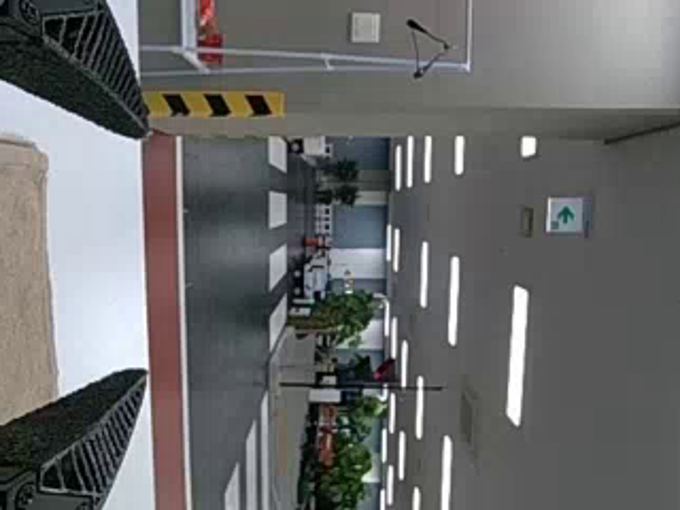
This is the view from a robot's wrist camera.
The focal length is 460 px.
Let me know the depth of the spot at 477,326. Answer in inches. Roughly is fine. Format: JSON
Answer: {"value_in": 218}
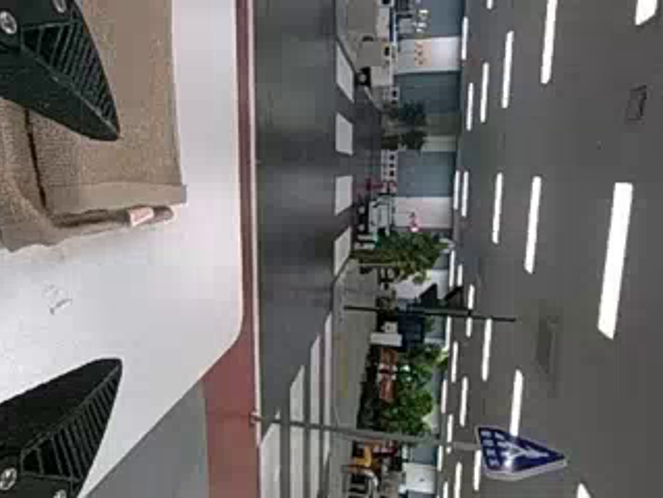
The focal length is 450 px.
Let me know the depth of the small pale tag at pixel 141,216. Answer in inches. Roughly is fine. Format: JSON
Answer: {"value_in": 12}
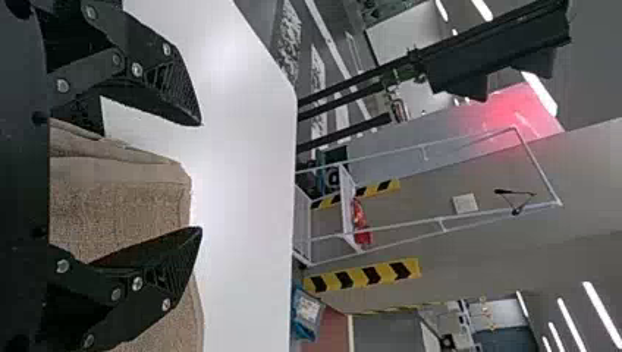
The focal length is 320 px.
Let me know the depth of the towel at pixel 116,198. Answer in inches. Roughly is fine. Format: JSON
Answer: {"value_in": 10}
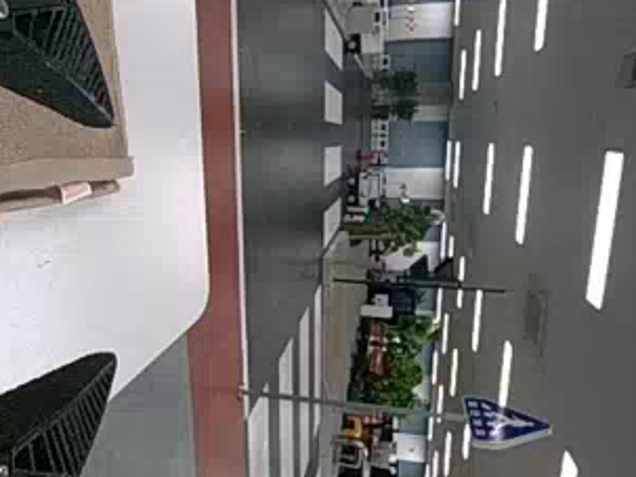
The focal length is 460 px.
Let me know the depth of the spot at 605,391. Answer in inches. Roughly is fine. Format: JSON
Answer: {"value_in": 145}
